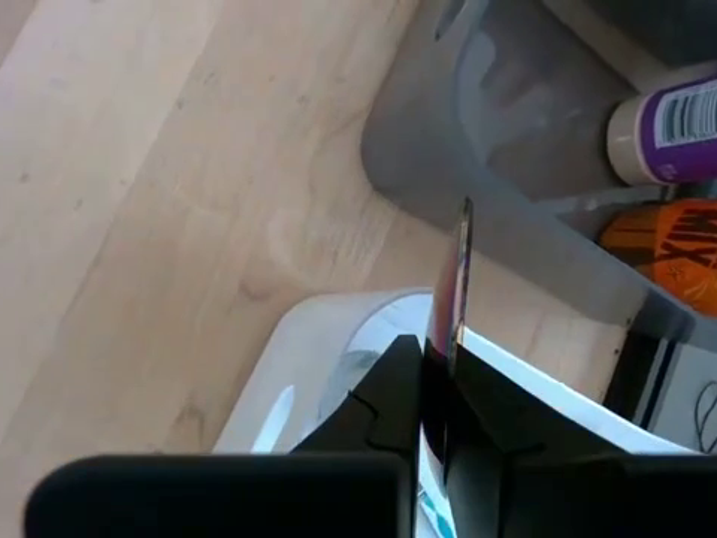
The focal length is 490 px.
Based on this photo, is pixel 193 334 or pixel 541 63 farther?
pixel 541 63

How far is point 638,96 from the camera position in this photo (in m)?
0.254

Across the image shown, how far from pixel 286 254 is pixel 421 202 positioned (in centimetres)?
5.5

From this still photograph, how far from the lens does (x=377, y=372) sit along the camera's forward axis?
0.274 feet

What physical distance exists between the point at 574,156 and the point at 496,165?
50mm

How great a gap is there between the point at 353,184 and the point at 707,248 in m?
0.151

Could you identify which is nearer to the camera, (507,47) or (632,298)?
(632,298)

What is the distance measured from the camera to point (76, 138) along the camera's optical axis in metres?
0.156

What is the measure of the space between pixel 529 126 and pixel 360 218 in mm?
100

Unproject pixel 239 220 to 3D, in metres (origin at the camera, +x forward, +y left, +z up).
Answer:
(0.178, 0.043, 0.018)

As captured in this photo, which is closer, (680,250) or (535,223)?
(535,223)

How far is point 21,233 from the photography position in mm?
151

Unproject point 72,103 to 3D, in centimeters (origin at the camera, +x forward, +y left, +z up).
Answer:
(15.6, 9.1, 5.2)

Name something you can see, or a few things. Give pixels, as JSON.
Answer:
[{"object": "white dish", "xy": [329, 351]}, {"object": "thin flat packet", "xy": [459, 284]}]

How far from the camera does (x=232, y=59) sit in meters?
0.175

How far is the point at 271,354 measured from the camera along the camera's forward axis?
0.580ft

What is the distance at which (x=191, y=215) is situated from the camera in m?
0.171

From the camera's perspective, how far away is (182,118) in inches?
6.64
